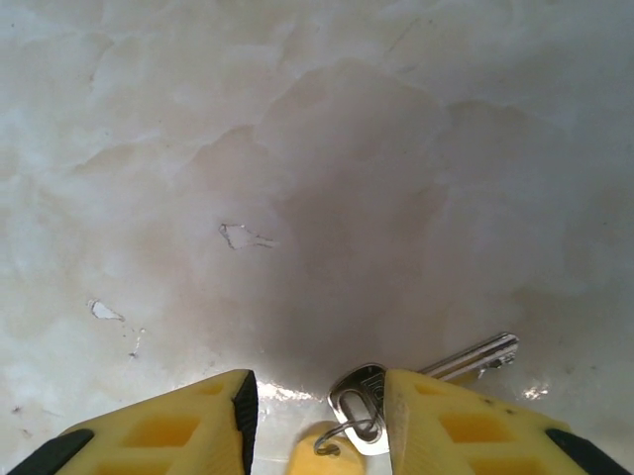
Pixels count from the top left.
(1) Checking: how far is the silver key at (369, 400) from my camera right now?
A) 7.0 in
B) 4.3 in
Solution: B) 4.3 in
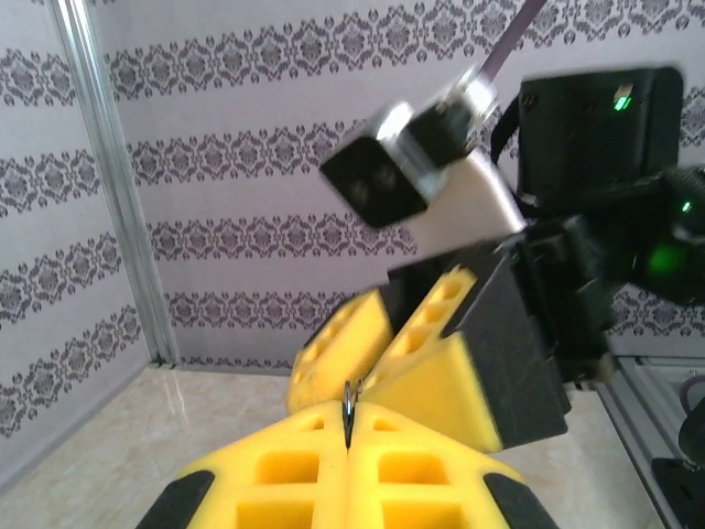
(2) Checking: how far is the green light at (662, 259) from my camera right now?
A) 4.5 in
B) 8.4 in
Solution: B) 8.4 in
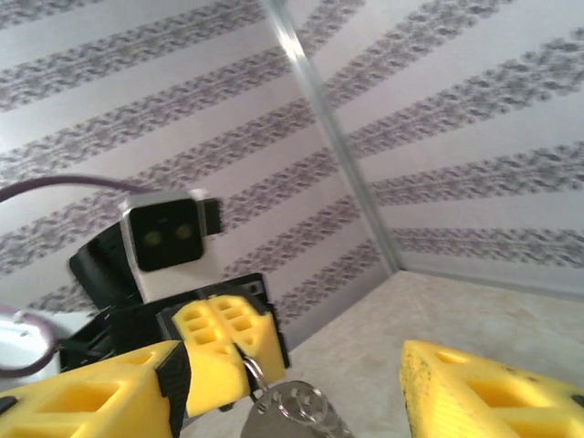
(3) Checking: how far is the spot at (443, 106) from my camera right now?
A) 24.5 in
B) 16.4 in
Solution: A) 24.5 in
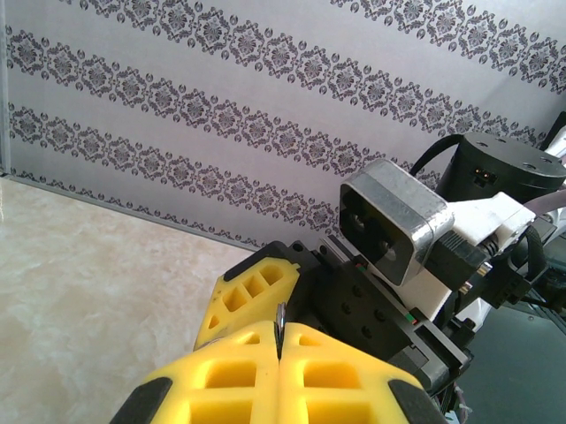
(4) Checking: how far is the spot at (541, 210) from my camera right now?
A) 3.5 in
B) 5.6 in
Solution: B) 5.6 in
